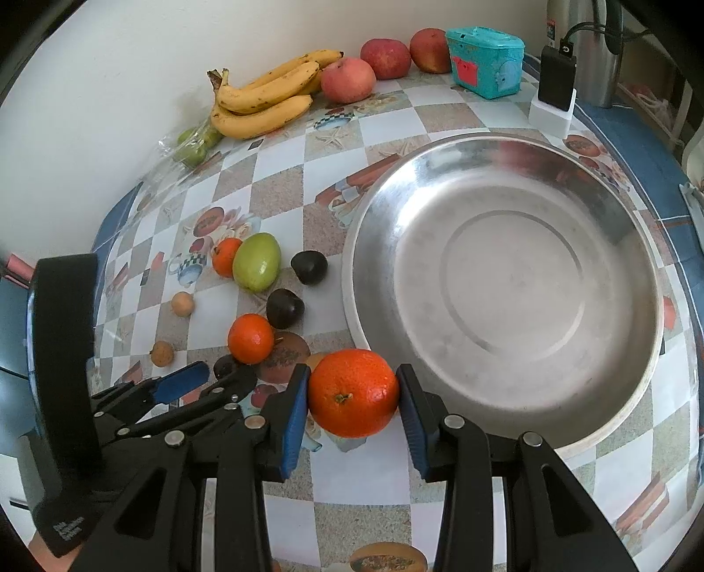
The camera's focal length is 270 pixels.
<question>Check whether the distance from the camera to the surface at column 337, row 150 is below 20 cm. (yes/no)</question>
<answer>No</answer>
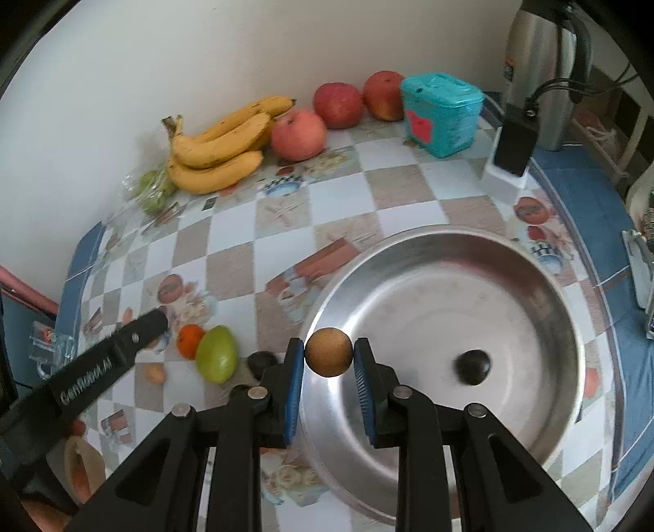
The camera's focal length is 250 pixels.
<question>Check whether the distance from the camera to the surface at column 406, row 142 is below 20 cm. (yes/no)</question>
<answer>No</answer>
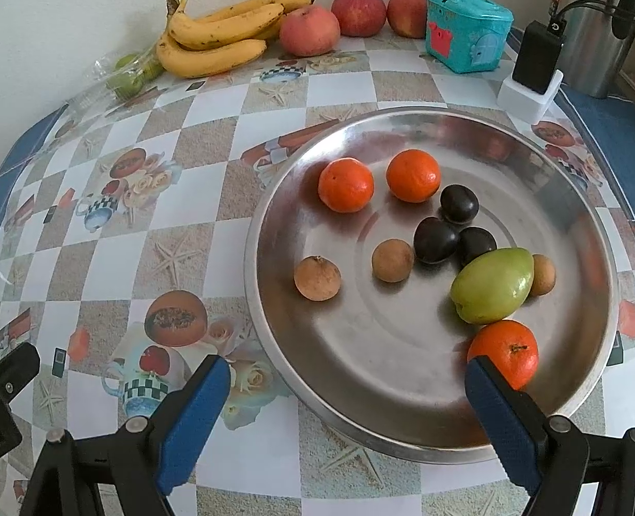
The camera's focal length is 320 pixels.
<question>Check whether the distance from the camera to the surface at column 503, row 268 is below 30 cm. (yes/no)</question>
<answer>Yes</answer>
